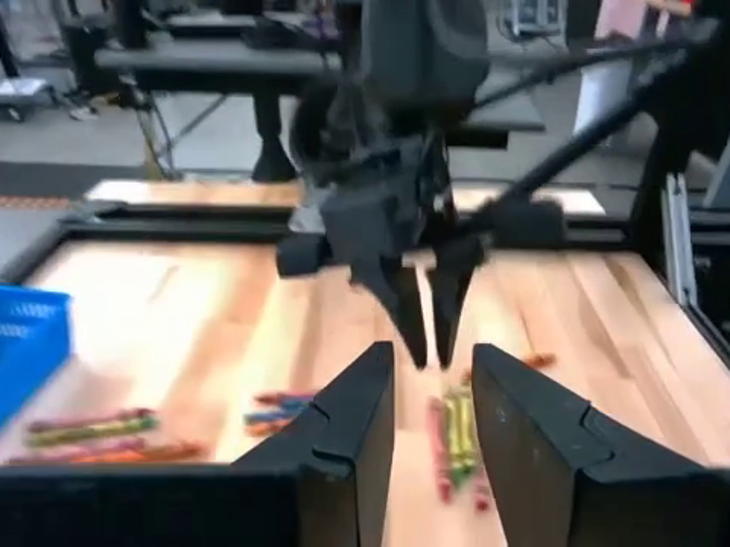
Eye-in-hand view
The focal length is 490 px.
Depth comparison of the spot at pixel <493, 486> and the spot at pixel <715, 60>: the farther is the spot at pixel <715, 60>.
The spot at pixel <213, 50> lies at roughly 913 mm from the camera.
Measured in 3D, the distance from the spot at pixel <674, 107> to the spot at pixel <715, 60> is 54 mm.
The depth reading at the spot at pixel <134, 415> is 400 mm.
